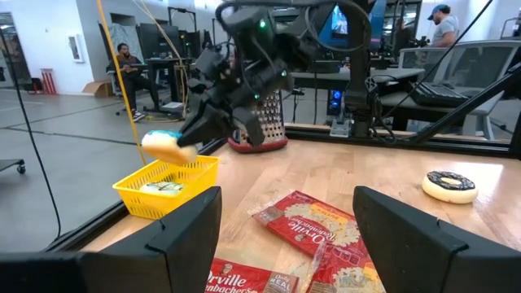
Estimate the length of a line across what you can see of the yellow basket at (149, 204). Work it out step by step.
True size ≈ 16.3 cm
Opposite edges: (127, 207), (211, 157)
Apparent size = √((211 - 127)² + (207 - 157)²) = 98 px
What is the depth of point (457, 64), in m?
1.661
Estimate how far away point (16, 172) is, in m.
2.448
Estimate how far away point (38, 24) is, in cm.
499.9
